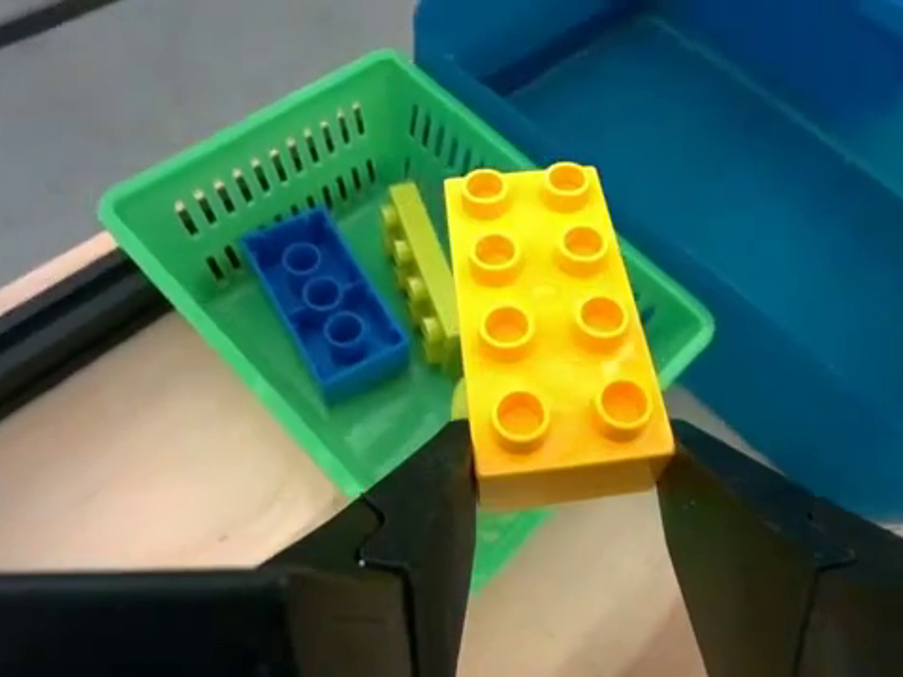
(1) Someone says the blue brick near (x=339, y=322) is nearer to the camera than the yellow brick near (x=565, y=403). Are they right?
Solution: no
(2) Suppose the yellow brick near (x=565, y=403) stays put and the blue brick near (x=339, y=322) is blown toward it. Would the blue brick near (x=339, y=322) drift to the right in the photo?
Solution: yes
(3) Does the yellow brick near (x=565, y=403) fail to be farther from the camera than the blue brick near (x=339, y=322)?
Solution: yes
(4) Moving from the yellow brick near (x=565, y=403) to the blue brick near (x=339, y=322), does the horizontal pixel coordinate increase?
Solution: no
